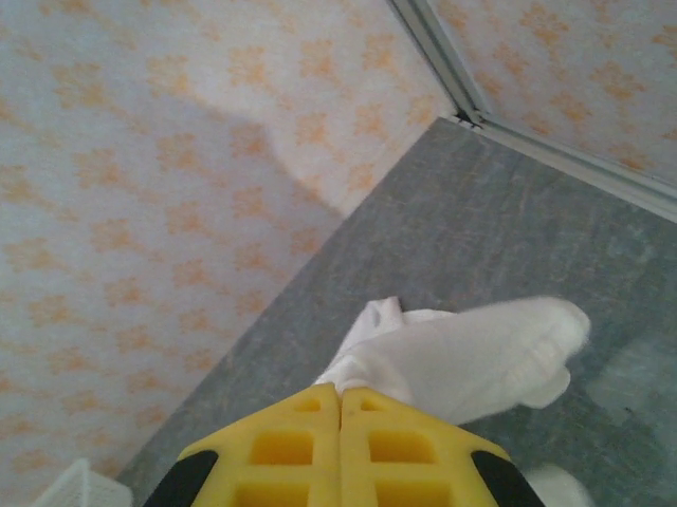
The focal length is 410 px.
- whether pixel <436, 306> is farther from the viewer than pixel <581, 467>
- Yep
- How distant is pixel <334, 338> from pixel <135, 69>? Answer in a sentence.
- Taking depth into account, pixel <135, 69> and pixel <334, 338> are 0.425m apart.
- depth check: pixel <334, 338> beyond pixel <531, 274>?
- Yep
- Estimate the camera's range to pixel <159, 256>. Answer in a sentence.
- In this image, the depth of pixel <159, 256> is roughly 0.592m.
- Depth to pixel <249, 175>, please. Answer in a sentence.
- The estimated depth of pixel <249, 175> from the camera is 0.591m.
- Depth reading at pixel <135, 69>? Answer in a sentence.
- Pixel <135, 69> is at a depth of 0.463m.
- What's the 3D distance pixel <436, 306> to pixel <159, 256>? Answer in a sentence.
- Going straight from pixel <436, 306> to pixel <159, 256> covers 0.393m.
